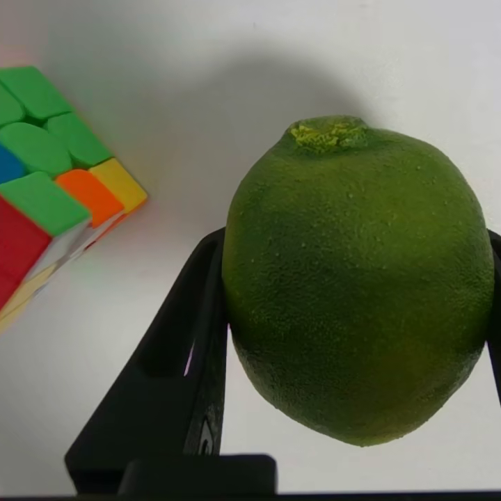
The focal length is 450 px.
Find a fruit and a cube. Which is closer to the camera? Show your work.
Fruit: pixel (360, 265), depth ≈ 8.6 cm
Cube: pixel (4, 188), depth ≈ 11.1 cm
Comparison: 8.6 < 11.1
Answer: fruit
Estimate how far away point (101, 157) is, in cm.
15.4
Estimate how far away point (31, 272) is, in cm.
11.9
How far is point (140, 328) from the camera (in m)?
0.198
